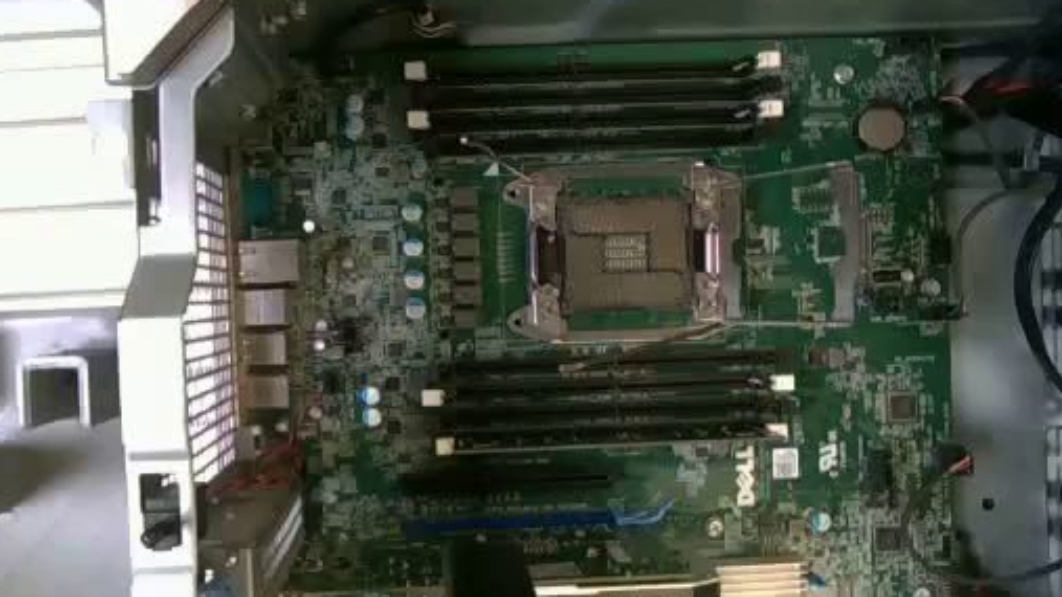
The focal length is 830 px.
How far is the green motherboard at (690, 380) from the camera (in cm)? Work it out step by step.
Physical size ≈ 29.0 cm
Opposite edges: (289, 391), (946, 374)
Apparent size = √((946 − 289)² + (391 − 374)²) = 657 px
Depth = focal length × physical size ÷ apparent size = 830 × 29.0 ÷ 657 = 36.6 cm
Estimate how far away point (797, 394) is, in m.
0.363
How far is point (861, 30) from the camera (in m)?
0.357
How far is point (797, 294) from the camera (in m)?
0.362
